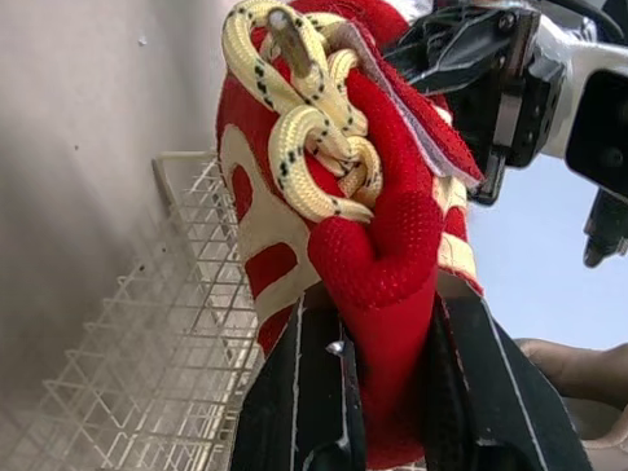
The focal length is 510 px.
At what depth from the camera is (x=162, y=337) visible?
0.945 ft

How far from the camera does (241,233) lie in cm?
11.5

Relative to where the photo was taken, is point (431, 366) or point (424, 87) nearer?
point (431, 366)

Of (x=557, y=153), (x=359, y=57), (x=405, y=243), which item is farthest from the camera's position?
(x=557, y=153)

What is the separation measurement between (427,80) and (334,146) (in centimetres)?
7.3

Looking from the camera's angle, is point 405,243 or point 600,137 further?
point 600,137

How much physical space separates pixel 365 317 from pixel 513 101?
14.6 centimetres

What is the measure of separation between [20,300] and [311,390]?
183 mm

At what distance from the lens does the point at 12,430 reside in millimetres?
199

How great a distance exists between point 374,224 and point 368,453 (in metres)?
0.04

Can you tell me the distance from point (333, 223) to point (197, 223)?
0.842 feet

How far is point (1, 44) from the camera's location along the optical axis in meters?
0.19

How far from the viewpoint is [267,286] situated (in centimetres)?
10.5

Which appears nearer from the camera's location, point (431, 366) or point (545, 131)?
point (431, 366)

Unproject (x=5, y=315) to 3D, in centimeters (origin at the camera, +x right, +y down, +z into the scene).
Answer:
(-11.8, 3.1, 19.6)

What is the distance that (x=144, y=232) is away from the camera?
0.28m

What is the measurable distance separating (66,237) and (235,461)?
19.5 cm

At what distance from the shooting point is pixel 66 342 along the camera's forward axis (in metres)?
0.23

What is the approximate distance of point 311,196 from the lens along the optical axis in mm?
79

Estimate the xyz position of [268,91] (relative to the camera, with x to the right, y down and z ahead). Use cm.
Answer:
(-0.7, -2.4, 8.3)

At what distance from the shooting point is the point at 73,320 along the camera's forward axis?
229 millimetres

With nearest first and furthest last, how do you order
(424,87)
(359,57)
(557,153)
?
(359,57), (424,87), (557,153)

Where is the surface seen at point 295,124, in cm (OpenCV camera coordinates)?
(-0.3, -1.7, 7.9)
